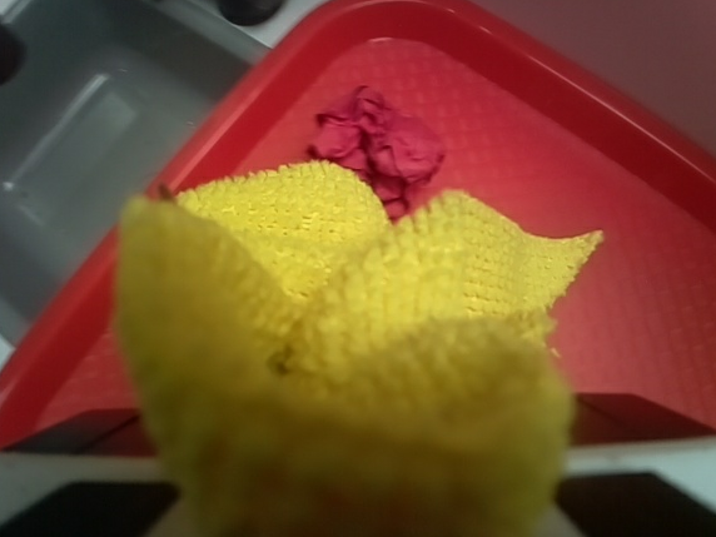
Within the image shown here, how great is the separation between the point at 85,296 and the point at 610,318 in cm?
21.2

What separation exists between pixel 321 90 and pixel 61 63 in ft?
0.477

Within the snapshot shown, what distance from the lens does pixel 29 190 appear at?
0.614 feet

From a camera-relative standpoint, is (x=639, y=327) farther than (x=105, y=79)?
No

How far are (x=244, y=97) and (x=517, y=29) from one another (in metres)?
0.128

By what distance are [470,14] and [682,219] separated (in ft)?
0.437

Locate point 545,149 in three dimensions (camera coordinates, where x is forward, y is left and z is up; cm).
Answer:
(18.5, -8.3, 5.3)

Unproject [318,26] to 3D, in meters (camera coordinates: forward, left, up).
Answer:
(0.186, 0.018, 0.110)

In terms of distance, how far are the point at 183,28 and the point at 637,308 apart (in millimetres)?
254

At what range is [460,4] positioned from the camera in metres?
0.190

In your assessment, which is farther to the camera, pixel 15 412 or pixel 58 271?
pixel 58 271

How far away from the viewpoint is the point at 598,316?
167mm

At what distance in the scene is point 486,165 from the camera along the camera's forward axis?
0.599 feet

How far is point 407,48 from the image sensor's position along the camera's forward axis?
0.647ft

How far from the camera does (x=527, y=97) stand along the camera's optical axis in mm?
189

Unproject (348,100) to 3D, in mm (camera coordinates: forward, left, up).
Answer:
(152, 3, 61)

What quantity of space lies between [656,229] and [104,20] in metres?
0.295

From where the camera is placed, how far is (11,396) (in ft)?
0.481

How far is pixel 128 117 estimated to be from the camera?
0.196 meters

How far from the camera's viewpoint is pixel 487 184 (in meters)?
0.180

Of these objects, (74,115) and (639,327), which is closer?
(639,327)
